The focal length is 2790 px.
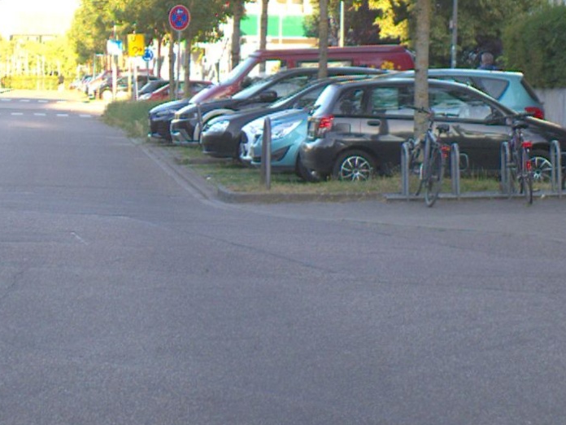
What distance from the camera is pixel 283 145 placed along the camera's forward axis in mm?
39613

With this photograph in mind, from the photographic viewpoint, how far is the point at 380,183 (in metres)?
34.6

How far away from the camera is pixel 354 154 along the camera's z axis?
37.1 meters

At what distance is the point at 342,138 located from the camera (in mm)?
37032

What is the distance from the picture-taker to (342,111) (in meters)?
37.2
